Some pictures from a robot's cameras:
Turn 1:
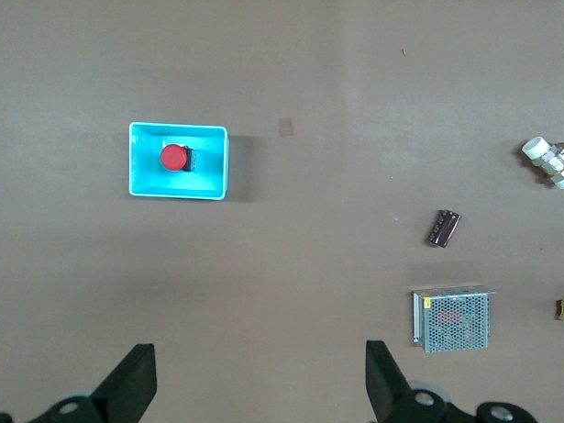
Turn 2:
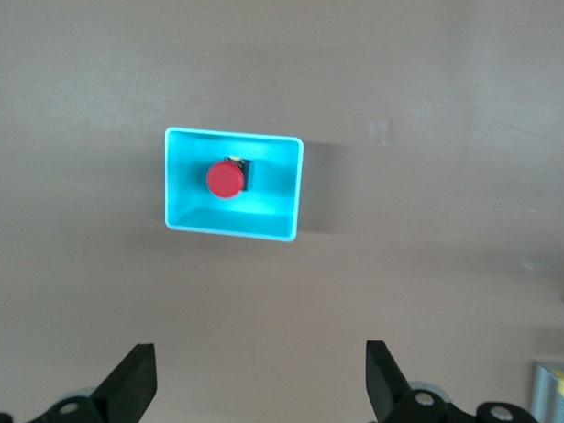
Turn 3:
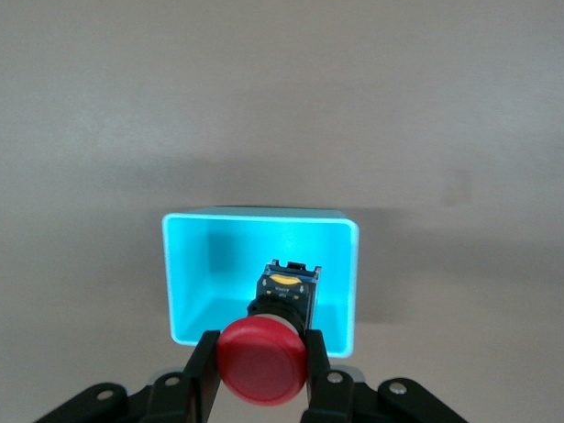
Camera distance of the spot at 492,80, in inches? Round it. Roughly 11 inches.
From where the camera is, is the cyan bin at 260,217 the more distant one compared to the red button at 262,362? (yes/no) Yes.
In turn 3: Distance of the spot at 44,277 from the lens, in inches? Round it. Roughly 15 inches.
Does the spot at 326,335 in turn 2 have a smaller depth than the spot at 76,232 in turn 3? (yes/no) No.
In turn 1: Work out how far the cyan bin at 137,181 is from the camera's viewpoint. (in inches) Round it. Roughly 21 inches.
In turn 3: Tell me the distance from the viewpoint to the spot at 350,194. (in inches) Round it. Roughly 12 inches.
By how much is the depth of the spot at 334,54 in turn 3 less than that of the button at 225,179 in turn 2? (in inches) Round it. 3 inches.
